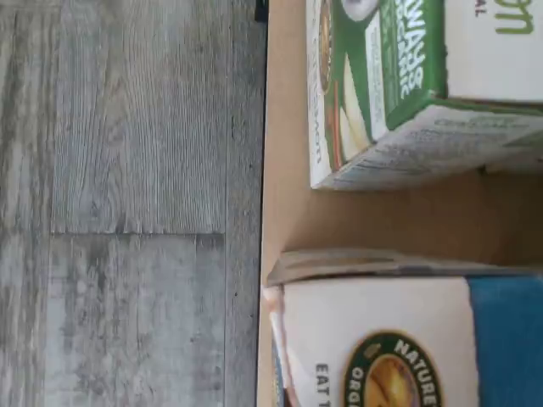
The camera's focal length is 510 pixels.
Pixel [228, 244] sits 39.7 cm from the camera.
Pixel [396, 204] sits 32.4 cm from the camera.
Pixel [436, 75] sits 12.1 cm from the camera.
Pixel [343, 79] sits 20.6 cm from the camera.
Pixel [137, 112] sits 40.2 cm from the camera.
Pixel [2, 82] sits 40.0 cm from the camera.
